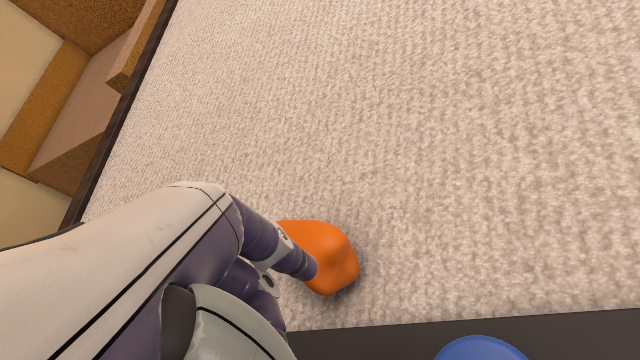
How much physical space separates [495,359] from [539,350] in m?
0.031

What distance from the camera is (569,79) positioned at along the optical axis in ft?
0.882

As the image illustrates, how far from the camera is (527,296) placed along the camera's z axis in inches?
8.65

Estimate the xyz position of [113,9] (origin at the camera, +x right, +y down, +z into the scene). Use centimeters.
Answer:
(-96.9, -80.0, 190.4)

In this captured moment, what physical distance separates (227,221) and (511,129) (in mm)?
228

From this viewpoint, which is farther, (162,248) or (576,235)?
(576,235)

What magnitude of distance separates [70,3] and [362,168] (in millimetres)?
2130

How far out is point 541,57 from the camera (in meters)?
0.290

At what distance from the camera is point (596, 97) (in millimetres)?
252

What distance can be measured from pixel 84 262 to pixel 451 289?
22.0 centimetres

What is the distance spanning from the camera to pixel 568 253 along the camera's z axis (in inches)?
8.61

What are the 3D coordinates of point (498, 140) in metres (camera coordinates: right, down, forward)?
(0.122, -0.027, 0.277)

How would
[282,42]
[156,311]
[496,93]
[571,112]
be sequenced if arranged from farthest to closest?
[282,42]
[496,93]
[571,112]
[156,311]

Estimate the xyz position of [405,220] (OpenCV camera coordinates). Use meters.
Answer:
(0.061, 0.029, 0.288)

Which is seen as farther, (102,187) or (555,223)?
(102,187)

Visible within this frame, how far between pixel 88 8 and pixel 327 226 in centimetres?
213.7

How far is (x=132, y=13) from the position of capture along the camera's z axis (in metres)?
1.914

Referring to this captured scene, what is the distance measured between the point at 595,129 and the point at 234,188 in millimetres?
318

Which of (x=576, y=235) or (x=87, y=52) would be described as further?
(x=87, y=52)

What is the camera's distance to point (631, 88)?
24.3 centimetres

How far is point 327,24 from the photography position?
1.592 feet

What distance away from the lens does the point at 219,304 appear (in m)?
0.081

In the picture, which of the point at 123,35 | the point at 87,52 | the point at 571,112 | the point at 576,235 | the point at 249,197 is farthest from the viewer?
the point at 87,52
